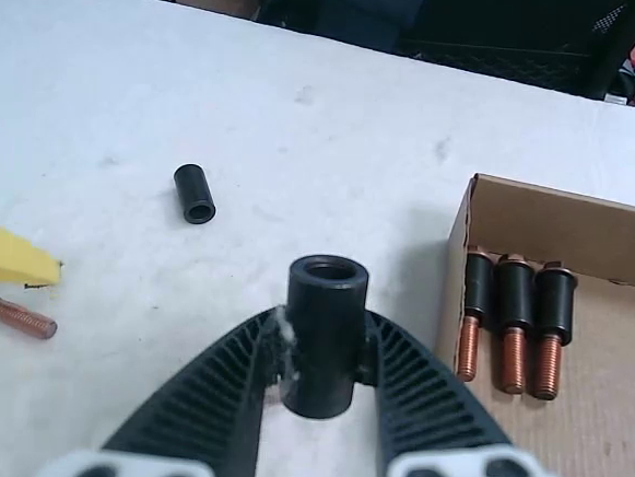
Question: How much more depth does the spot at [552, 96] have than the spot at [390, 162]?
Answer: ~0.071 m

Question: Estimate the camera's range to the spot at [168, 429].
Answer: ~0.088 m

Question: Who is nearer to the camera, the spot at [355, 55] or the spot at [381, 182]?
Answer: the spot at [381, 182]

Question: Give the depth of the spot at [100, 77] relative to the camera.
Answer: ~0.372 m

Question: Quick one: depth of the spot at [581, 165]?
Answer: ~0.346 m

